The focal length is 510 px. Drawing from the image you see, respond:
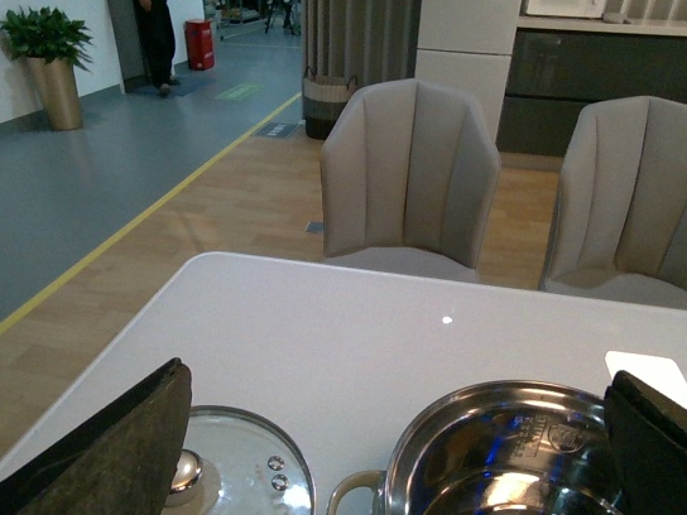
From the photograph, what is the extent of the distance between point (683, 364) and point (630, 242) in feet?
2.713

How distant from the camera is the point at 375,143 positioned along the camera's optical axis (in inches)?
55.09

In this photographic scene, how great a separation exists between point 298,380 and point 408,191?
0.948 meters

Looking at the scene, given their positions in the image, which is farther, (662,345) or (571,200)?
(571,200)

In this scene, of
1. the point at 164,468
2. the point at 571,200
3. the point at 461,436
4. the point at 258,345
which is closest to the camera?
the point at 164,468

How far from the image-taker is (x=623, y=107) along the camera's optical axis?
4.260 ft

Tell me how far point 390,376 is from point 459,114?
3.031ft

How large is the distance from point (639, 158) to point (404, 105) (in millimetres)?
631

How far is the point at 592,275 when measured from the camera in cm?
139.8

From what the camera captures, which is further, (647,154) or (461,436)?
(647,154)

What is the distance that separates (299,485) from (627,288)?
3.915 feet

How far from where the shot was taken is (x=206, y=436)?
530mm

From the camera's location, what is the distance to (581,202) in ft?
4.260

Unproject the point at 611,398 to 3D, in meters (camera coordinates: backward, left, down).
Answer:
(-0.097, -0.053, 0.028)

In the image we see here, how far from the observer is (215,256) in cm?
87.0

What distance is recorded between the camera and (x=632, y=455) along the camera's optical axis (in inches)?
3.50

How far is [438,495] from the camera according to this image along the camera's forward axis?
1.238 feet

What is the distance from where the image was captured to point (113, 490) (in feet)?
0.236

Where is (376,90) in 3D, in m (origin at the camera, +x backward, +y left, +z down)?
(-1.389, -0.092, -0.456)

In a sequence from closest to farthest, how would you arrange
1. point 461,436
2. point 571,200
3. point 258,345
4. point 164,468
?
point 164,468
point 461,436
point 258,345
point 571,200

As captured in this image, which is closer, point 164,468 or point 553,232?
point 164,468

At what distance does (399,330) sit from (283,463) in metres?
0.271

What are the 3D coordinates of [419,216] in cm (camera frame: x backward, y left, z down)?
(-147.4, -22.3, -11.9)
